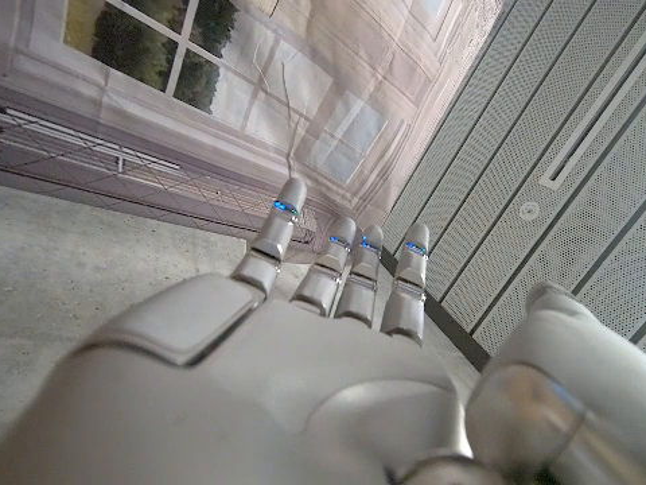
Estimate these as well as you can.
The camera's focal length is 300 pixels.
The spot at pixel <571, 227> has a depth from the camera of 38.9 inches.
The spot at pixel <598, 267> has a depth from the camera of 35.2 inches.
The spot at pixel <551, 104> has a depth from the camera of 45.3 inches.
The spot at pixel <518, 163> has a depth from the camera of 47.3 inches.
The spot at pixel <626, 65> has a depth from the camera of 38.2 inches.
